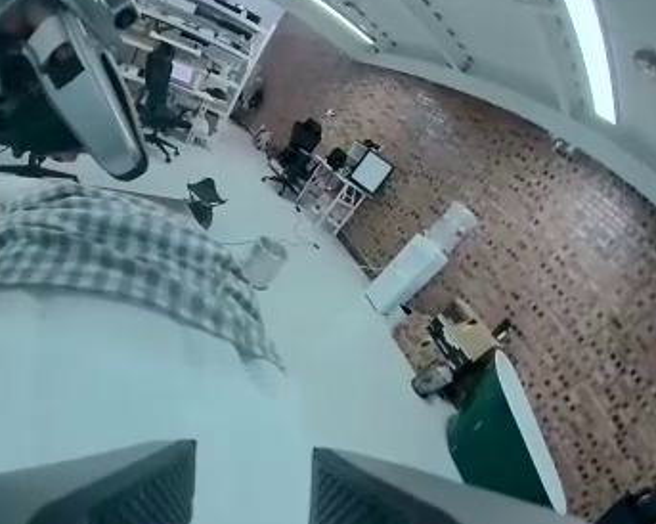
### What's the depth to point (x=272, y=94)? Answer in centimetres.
628.9 cm

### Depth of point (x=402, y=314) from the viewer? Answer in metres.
2.794 m

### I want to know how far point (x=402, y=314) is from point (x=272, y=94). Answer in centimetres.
592.1 cm

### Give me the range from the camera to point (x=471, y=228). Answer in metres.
2.692 m

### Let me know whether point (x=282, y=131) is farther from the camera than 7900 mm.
Nope

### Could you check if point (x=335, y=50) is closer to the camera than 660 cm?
Yep

